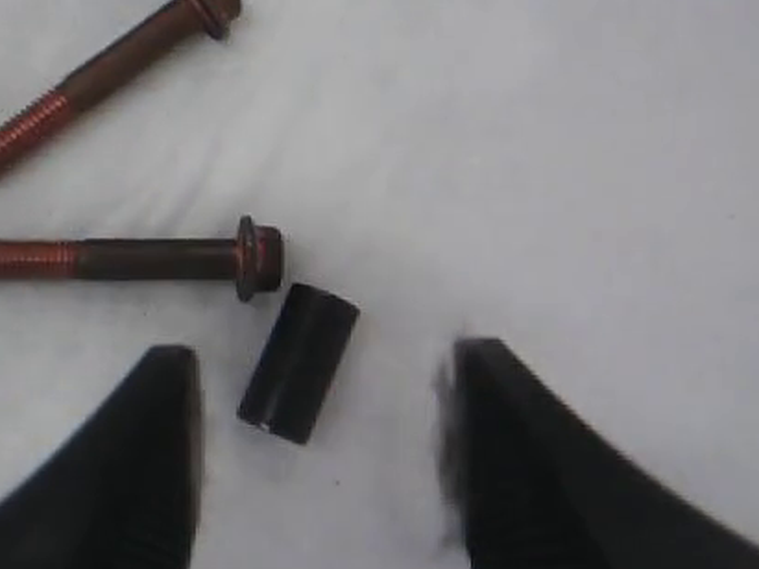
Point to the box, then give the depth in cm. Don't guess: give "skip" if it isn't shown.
skip
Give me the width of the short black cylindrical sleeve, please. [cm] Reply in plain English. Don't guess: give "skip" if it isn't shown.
Edge to edge, the short black cylindrical sleeve spans 1.7 centimeters.
